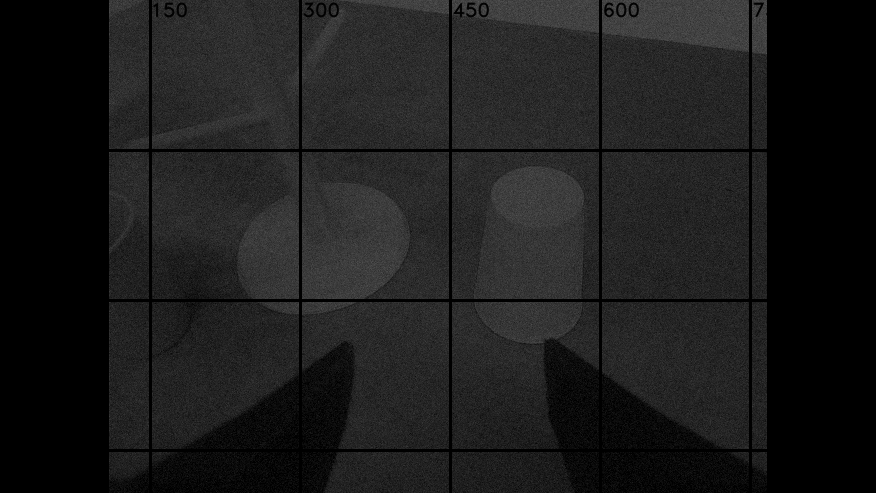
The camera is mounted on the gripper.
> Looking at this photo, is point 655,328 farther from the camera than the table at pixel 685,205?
no
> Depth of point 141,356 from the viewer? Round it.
35 centimeters
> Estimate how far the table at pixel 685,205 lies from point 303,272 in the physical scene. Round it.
34 centimeters
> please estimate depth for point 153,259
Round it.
32 centimeters
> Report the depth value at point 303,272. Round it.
38 centimeters
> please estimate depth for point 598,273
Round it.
38 centimeters
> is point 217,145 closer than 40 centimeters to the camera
no
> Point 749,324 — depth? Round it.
34 centimeters
